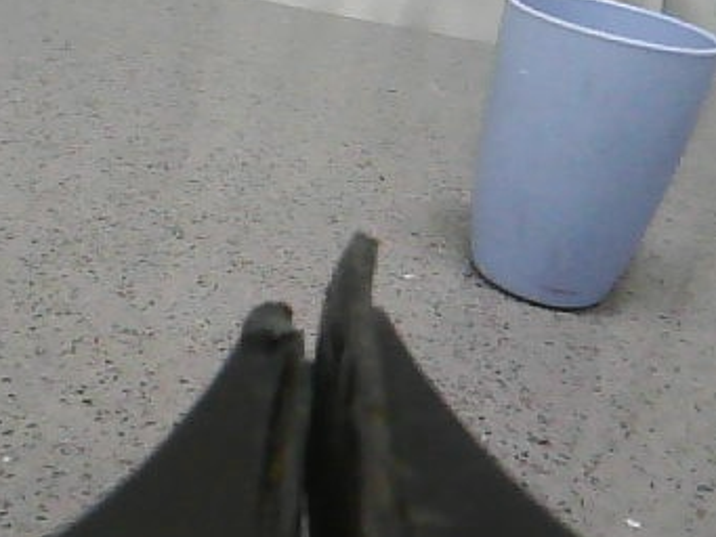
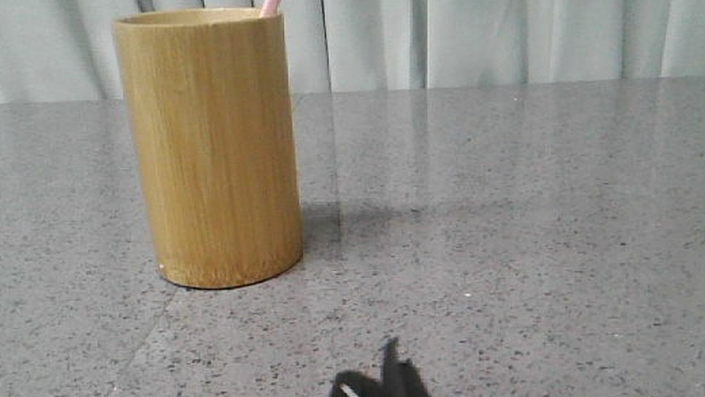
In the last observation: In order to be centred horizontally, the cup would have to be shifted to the right.
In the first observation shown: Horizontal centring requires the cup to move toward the left.
